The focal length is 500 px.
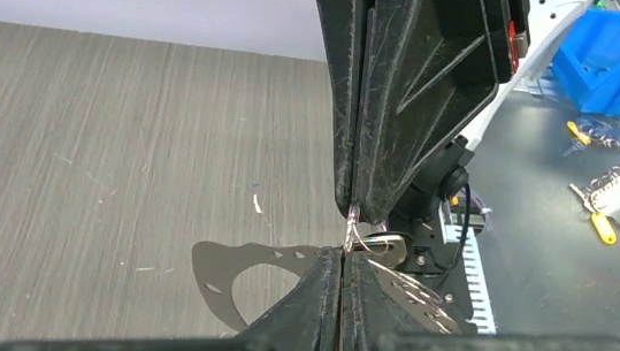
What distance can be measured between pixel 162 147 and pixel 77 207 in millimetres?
126

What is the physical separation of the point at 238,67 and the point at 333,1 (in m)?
0.63

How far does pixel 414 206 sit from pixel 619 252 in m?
0.30

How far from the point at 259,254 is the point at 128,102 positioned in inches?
11.43

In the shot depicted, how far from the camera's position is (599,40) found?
0.85m

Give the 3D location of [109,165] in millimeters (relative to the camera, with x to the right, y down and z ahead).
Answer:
(-244, -12, 628)

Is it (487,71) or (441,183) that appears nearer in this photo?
(487,71)

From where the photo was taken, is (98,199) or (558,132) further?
(558,132)

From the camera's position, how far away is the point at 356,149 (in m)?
0.16

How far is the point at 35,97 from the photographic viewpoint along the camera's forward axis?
680 mm

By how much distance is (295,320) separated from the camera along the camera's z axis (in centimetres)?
8.9

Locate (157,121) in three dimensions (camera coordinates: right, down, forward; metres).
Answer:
(-0.202, -0.071, 0.682)

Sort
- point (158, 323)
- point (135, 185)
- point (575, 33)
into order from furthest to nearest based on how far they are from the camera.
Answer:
point (575, 33) → point (135, 185) → point (158, 323)

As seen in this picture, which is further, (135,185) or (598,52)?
(598,52)

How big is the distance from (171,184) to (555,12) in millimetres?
460

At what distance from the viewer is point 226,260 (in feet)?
1.86

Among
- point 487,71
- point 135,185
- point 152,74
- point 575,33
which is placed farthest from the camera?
point 575,33

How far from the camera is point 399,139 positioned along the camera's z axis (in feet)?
0.53

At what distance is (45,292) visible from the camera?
52.0 centimetres

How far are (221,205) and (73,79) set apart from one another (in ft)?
0.95

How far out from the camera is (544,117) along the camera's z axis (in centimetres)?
79.0

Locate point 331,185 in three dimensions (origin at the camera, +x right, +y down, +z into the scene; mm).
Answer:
(30, 14, 653)

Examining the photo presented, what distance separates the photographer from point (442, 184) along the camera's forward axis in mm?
532
